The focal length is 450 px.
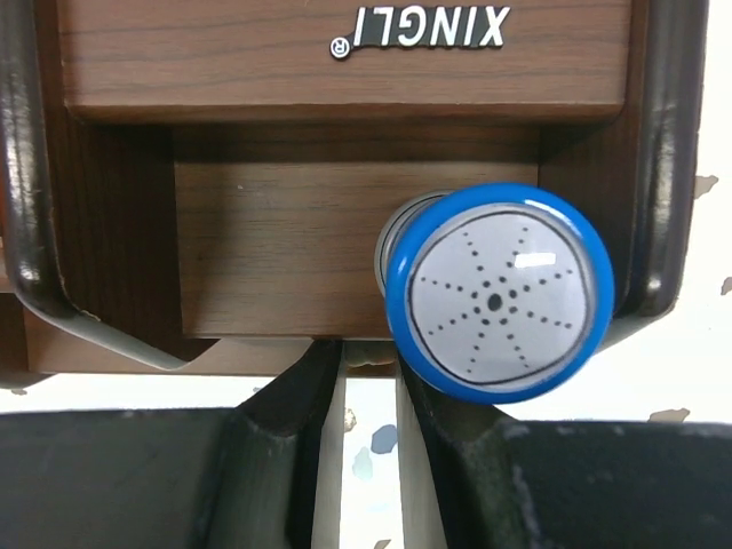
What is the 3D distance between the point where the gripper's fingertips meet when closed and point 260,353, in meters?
0.04

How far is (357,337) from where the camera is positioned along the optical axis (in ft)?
0.39

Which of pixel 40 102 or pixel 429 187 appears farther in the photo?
pixel 429 187

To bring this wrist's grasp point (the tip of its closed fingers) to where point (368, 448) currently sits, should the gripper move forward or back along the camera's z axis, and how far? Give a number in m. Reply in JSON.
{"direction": "forward", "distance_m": 0.060}

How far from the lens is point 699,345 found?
8.03 inches

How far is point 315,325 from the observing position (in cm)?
11.8

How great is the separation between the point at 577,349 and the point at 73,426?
6.5 centimetres

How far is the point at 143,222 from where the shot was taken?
9.9 cm

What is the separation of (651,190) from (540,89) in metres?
0.02

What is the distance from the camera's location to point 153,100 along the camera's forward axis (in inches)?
2.88

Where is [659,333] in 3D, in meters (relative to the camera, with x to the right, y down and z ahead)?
(0.130, 0.024, 0.204)

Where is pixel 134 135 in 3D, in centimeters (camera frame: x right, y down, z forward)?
(-5.0, -3.0, 9.3)

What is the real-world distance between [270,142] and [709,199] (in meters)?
0.20

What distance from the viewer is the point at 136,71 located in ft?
0.24

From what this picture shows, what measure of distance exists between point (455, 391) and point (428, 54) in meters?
0.05

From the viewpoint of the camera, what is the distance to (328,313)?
0.385 ft

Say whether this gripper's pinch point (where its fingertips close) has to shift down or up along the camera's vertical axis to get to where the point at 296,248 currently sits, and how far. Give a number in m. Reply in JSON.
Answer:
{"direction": "up", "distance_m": 0.026}

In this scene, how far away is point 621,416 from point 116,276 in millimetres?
213

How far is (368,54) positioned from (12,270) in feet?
0.22

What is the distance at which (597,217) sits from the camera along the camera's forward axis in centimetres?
8.2

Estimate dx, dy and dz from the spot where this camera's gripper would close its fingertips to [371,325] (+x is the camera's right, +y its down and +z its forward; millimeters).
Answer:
(0, -6, -32)

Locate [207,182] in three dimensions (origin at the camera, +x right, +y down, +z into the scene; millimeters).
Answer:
(-42, -25, 112)

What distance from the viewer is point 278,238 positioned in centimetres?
11.5

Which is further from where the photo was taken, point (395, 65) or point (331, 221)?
point (331, 221)

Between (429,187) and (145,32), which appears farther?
(429,187)
